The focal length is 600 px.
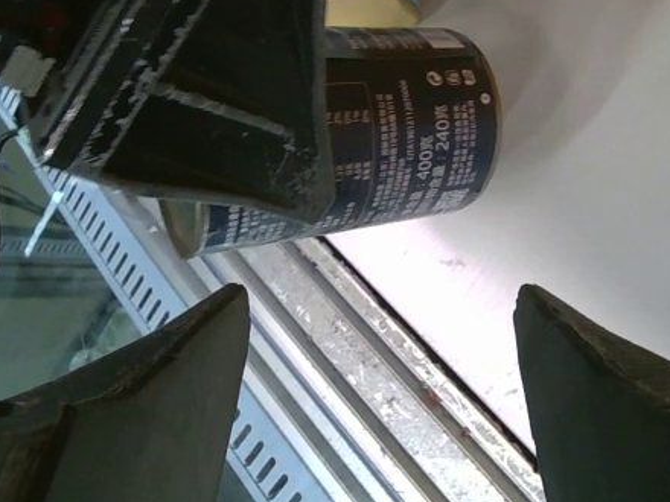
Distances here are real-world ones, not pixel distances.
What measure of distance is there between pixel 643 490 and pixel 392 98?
13.6 centimetres

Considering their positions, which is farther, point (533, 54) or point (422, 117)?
point (533, 54)

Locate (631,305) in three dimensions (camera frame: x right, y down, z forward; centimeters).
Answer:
(11.6, 2.1, 22.3)

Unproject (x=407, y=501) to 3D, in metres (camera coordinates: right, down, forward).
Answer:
(0.033, 0.114, 0.273)

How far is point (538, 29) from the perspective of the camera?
249 mm

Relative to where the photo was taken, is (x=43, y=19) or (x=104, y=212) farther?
(x=104, y=212)

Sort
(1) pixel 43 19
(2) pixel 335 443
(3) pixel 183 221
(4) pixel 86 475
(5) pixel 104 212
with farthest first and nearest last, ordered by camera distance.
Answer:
(5) pixel 104 212
(2) pixel 335 443
(3) pixel 183 221
(1) pixel 43 19
(4) pixel 86 475

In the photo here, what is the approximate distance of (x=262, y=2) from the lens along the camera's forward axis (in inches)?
5.02

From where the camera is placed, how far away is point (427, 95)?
0.19 m

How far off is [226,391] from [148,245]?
272mm

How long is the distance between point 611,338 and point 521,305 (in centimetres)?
3.7

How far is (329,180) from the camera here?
17.3 cm

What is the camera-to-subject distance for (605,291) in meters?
0.23

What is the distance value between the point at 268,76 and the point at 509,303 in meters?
0.16

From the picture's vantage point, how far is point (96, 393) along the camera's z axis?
0.09 metres

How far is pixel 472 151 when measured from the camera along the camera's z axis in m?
0.20

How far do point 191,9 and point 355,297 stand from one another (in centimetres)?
20.4

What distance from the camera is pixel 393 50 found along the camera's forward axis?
7.49 inches

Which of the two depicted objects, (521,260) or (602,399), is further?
(521,260)

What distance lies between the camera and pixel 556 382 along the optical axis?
0.11m

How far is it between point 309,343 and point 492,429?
0.10 meters

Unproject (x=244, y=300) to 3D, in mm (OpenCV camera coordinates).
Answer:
(-21, 12, 144)

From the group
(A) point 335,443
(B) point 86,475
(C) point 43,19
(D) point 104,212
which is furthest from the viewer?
(D) point 104,212
